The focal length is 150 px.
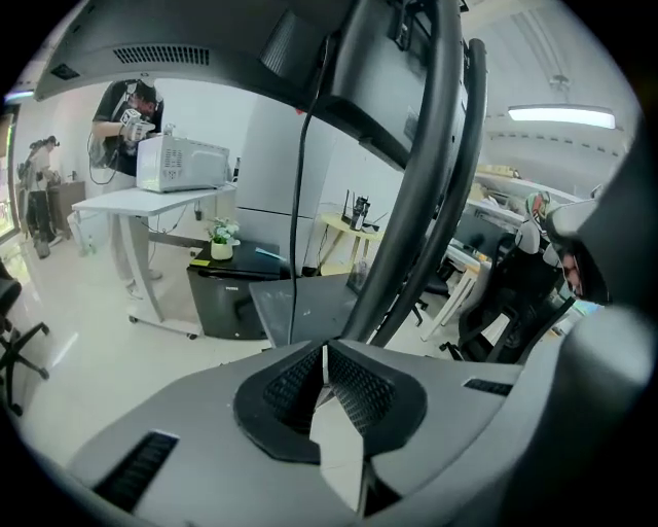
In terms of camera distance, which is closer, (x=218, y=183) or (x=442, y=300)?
(x=218, y=183)

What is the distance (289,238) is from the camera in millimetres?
1092

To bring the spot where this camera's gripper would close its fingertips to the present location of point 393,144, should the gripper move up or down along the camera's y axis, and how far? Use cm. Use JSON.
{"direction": "up", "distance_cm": 25.2}

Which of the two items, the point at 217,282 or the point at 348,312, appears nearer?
the point at 348,312

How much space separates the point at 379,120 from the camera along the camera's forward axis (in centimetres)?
17.3

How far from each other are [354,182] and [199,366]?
1.796 metres

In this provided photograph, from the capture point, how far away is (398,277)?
0.213m

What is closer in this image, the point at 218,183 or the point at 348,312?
the point at 348,312

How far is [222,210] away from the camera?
1323 mm

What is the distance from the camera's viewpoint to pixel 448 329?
56.08 inches

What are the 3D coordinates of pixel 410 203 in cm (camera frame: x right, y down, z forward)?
(10.2, -6.9, 17.2)

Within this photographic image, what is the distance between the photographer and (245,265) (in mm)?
726

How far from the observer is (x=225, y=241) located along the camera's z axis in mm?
653

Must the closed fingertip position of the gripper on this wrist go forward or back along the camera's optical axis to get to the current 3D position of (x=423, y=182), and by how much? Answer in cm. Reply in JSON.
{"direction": "forward", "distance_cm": 4.8}

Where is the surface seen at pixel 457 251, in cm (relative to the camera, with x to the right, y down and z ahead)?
(151.3, -9.6, 151.7)

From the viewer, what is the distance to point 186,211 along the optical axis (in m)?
1.286

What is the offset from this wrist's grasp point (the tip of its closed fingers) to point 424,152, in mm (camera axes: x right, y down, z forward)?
(106, -180, 36)

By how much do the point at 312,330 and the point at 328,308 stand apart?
0.320 feet

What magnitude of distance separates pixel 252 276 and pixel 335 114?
0.684m

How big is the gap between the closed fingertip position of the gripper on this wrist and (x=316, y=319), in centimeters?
26.6

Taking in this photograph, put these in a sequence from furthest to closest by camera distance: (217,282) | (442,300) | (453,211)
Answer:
(442,300), (217,282), (453,211)

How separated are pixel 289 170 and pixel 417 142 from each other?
908 mm

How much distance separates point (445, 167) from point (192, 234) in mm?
2098

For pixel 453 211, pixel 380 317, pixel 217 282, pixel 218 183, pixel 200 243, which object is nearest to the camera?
pixel 380 317

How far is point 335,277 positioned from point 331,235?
3.141 ft

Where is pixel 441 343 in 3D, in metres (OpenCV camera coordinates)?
(1.121, 0.823, 1.225)

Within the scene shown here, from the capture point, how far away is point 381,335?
1.514 ft
